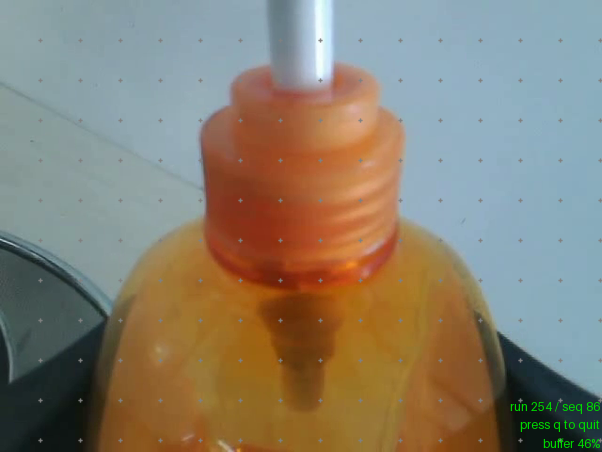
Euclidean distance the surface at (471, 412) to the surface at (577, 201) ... 33.2 centimeters
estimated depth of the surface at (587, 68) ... 31.7 centimeters
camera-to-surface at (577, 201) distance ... 36.2 centimeters
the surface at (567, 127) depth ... 33.8 centimeters
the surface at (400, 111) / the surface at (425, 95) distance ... 2.2 centimeters
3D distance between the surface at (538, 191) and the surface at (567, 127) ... 5.4 centimeters
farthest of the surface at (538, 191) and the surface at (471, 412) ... The surface at (538, 191)
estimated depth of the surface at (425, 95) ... 35.2 centimeters
